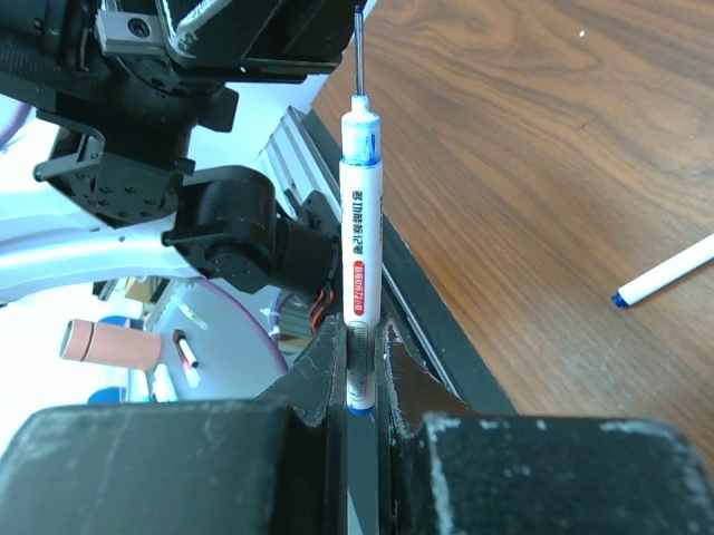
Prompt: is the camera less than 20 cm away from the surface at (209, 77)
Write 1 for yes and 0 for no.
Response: 1

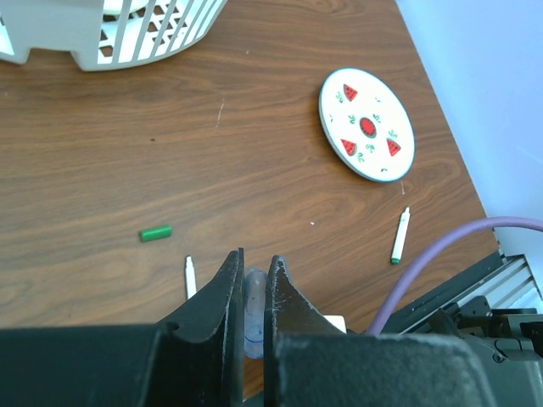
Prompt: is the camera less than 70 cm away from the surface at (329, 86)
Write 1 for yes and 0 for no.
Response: 1

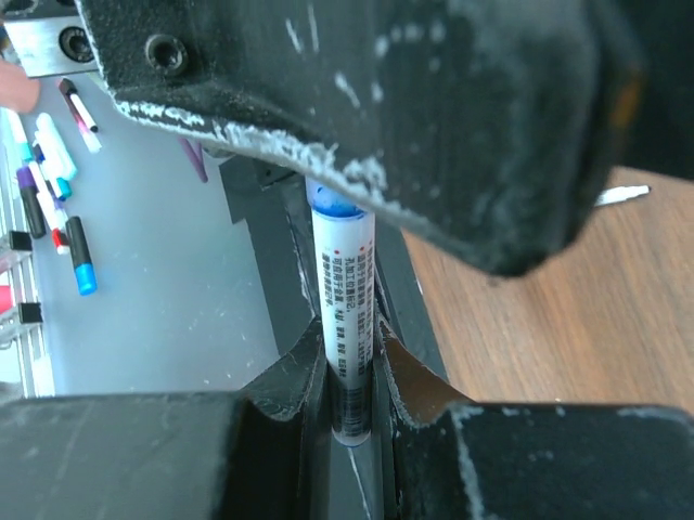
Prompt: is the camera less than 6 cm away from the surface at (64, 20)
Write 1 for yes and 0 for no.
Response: 0

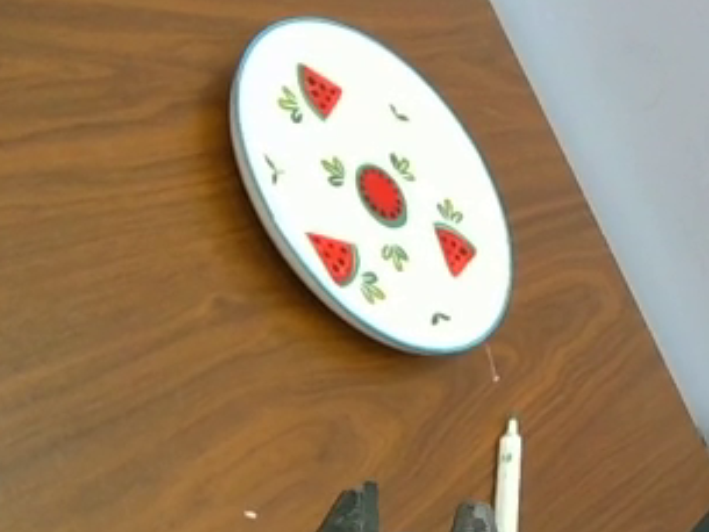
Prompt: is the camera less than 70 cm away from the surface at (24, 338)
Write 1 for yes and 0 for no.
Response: 1

